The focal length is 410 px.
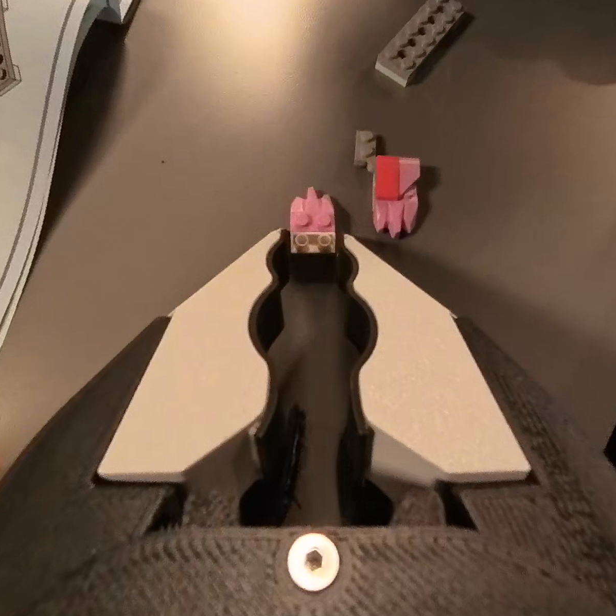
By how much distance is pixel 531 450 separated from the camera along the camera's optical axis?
2.68 inches

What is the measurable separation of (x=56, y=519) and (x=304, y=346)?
0.09m

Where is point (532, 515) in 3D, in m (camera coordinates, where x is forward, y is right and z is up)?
(0.060, 0.032, -0.029)

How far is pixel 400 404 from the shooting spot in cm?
7.6

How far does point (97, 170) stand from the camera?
6.14 inches

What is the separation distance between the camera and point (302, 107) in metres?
0.17

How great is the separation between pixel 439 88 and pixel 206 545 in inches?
7.26

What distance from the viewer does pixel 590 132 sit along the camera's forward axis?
0.17 m

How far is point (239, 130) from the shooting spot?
6.40 inches

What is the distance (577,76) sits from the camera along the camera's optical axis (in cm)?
17.5

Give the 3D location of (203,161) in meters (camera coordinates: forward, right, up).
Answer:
(0.159, -0.041, 0.058)

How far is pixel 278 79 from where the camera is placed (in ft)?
0.55

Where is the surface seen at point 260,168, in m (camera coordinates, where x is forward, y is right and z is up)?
(0.159, -0.018, 0.055)

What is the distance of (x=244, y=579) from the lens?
51 mm
